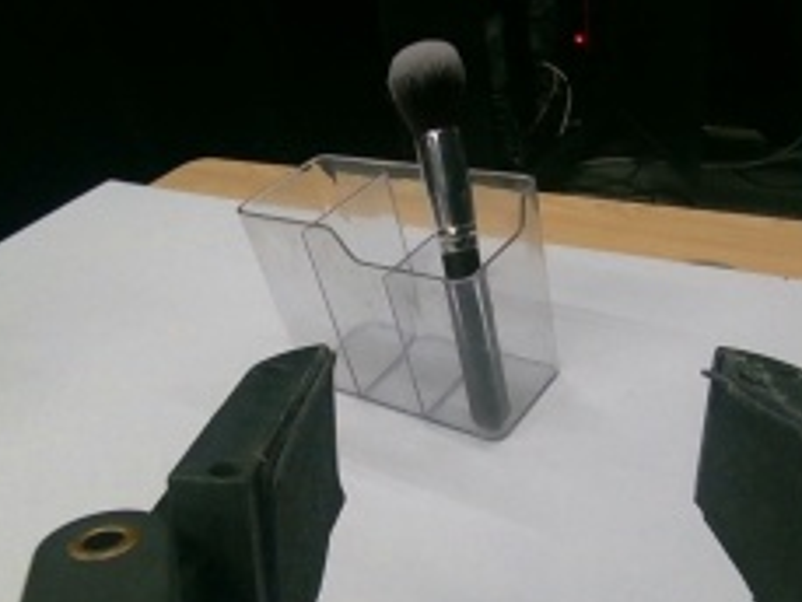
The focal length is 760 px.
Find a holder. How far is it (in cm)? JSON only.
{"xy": [341, 229], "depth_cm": 34.7}
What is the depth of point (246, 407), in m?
0.087
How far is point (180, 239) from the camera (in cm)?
57.5
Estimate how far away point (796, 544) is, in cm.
8.1
